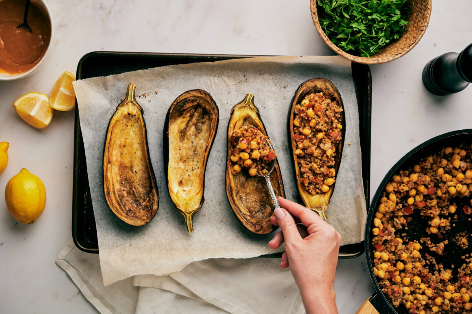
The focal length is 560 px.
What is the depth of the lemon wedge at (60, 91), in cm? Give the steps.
Opposite edges: (65, 71), (65, 111)
True size ≈ 6.0 cm
Size in pixels = 111 − 71 = 40 px
Distance from the camera = focal length × true size ÷ size in pixels = 560 × 6.0 ÷ 40 = 84.0 cm
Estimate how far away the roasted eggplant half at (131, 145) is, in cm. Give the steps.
Opposite edges: (128, 84), (153, 217)
True size ≈ 19.9 cm
Size in pixels = √((153 − 128)² + (217 − 84)²) = 135 px
Distance from the camera = focal length × true size ÷ size in pixels = 560 × 19.9 ÷ 135 = 82.5 cm
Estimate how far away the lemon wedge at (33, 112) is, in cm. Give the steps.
Opposite edges: (15, 109), (53, 110)
True size ≈ 5.7 cm
Size in pixels = √((53 − 15)² + (110 − 109)²) = 38 px
Distance from the camera = focal length × true size ÷ size in pixels = 560 × 5.7 ÷ 38 = 84.0 cm
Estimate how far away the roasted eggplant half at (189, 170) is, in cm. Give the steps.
Opposite edges: (213, 98), (188, 231)
True size ≈ 20.0 cm
Size in pixels = √((213 − 188)² + (231 − 98)²) = 135 px
Distance from the camera = focal length × true size ÷ size in pixels = 560 × 20.0 ÷ 135 = 83.0 cm
